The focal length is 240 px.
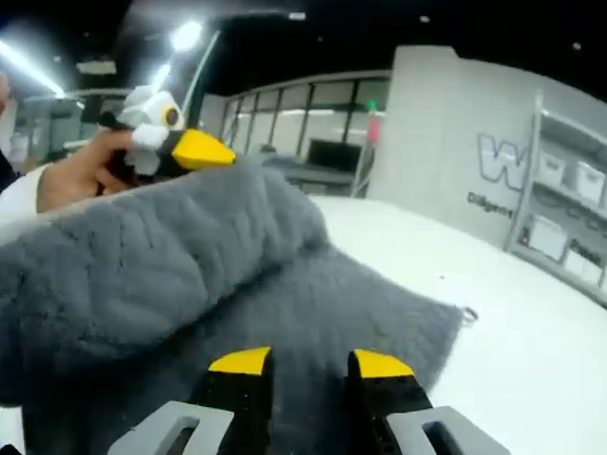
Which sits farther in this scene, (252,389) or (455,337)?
(455,337)

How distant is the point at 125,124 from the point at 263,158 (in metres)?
2.19

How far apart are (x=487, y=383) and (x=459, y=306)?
0.419 feet

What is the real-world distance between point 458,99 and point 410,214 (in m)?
2.11

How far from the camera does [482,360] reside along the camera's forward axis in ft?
0.48

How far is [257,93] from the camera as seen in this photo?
4.99 meters

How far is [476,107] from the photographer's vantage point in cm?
180.4

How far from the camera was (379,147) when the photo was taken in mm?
2488

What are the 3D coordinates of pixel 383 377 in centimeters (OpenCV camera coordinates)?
(3.1, 5.7, 7.6)

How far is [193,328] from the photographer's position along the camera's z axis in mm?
137

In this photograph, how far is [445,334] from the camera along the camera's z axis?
0.529ft

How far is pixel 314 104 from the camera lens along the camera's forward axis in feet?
12.96

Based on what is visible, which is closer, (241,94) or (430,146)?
(430,146)

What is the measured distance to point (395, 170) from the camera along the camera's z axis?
2.43m

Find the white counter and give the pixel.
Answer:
[540, 345]

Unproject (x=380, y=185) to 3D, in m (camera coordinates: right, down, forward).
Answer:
(0.844, -0.464, 2.545)

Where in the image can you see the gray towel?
(188,265)

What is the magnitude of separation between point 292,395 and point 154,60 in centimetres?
505.7

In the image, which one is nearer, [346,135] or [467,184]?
[467,184]
